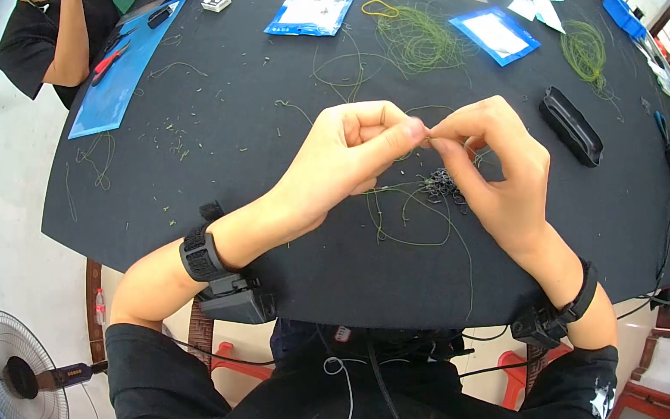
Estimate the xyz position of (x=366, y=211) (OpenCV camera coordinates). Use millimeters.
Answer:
(29, 2, 240)

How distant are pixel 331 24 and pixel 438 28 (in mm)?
143

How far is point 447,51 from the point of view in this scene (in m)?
0.26

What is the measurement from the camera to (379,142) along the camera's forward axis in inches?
6.02

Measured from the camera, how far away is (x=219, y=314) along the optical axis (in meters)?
0.20

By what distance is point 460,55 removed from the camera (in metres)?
0.26

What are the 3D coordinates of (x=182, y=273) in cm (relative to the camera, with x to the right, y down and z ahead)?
(-12.5, 5.3, 18.6)

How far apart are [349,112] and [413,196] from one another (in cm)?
10.6

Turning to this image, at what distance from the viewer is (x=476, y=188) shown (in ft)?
0.51

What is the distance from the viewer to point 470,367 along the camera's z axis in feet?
2.83

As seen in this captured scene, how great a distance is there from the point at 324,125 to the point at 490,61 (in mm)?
263

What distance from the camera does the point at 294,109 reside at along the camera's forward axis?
0.869 ft

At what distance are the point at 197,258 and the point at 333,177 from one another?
4.66 inches

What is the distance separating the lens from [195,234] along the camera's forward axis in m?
0.18

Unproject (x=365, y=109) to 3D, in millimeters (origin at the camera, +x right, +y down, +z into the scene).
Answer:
(21, -69, 171)

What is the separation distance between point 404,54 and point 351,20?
0.09 metres

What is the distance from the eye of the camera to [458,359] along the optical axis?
2.811ft
